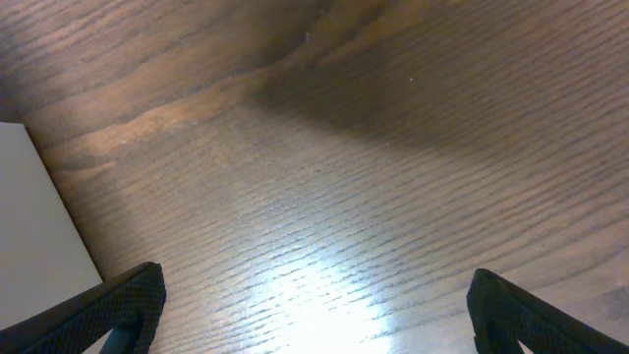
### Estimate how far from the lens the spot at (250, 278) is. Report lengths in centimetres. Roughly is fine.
20

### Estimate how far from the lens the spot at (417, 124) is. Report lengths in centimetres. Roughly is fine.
18

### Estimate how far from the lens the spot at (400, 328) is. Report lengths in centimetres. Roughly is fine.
19

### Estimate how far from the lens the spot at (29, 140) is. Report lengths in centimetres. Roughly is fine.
20

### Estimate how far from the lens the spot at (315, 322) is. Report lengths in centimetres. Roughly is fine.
19

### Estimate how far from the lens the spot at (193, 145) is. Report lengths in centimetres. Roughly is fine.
19

